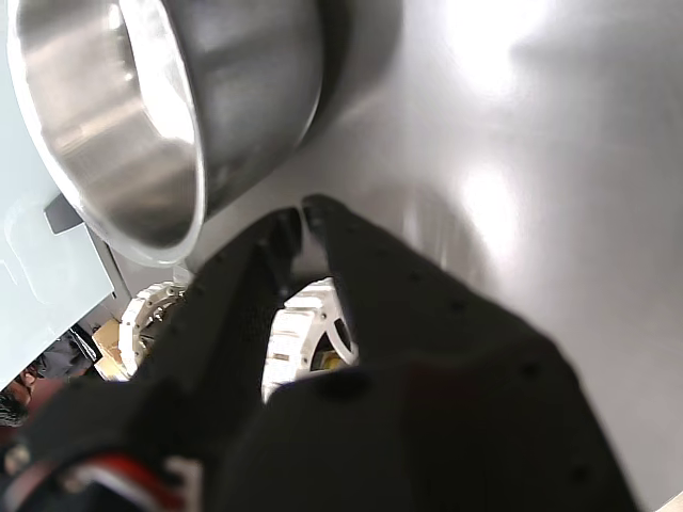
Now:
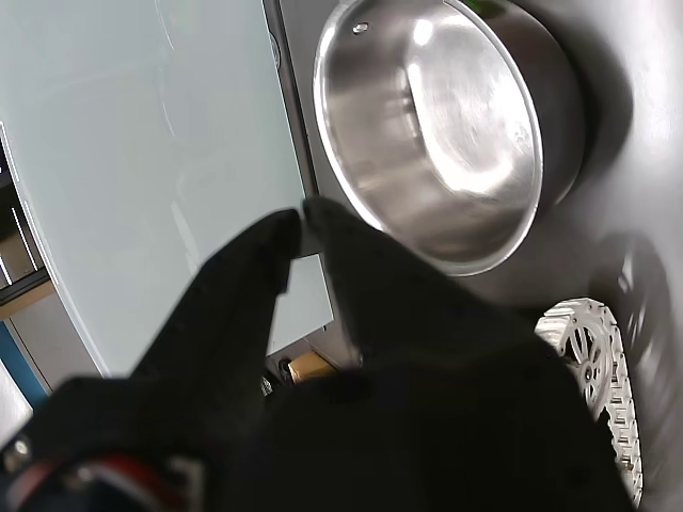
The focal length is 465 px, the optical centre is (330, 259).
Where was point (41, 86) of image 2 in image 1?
out of view
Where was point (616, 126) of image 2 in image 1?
[376, 35]
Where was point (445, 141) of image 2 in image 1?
[163, 81]
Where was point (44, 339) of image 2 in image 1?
out of view
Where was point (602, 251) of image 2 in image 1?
[369, 207]
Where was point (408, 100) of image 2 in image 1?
[122, 37]
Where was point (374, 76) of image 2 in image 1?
[78, 18]
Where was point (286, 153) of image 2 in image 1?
hidden
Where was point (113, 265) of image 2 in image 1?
out of view
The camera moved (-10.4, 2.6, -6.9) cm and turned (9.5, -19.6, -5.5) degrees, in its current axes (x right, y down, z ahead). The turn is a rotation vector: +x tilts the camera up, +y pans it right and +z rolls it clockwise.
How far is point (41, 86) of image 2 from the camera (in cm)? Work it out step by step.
Match in image 1: out of view, so can't triangulate
Depth by eye ~ 38.2 cm
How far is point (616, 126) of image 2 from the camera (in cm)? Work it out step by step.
Match in image 1: (376, 35)
Lens distortion: too large to triangulate
Depth by eye ~ 25.9 cm
